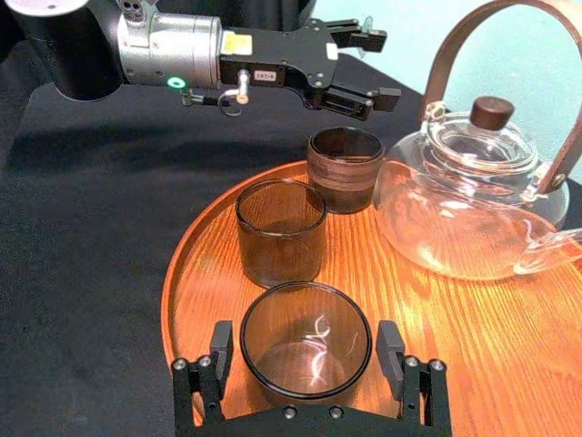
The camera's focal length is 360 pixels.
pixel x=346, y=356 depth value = 0.19 meters.
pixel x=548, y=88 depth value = 0.42 meters.
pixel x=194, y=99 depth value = 0.36 meters.
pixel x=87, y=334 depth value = 0.25 meters.
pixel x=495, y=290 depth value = 0.28 meters.
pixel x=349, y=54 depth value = 0.80 meters.
